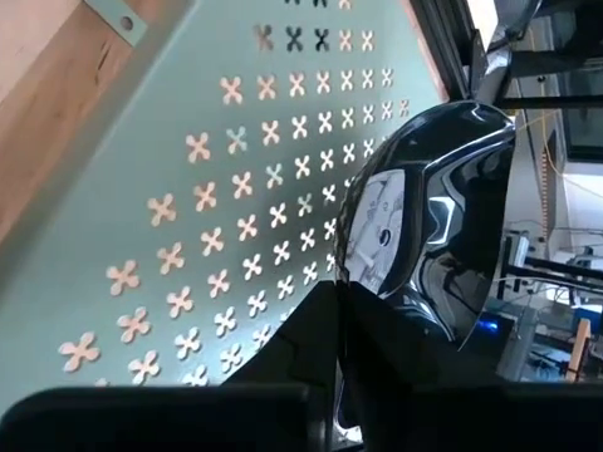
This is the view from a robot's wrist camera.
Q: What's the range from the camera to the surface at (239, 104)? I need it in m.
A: 0.096m
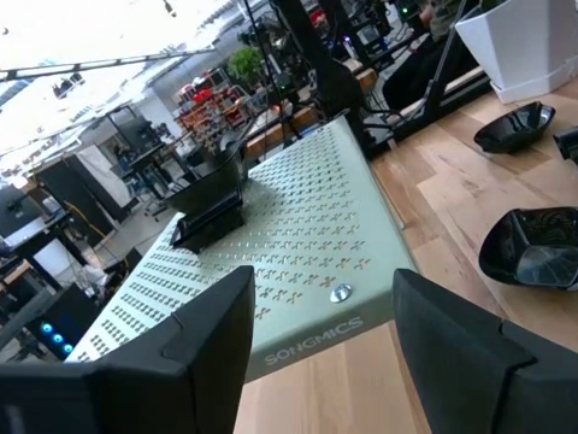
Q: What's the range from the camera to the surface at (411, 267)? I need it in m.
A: 0.151m
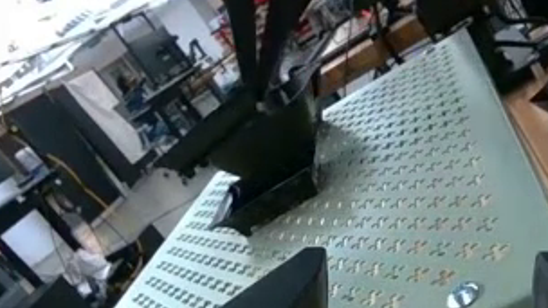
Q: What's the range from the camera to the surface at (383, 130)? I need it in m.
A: 0.329m
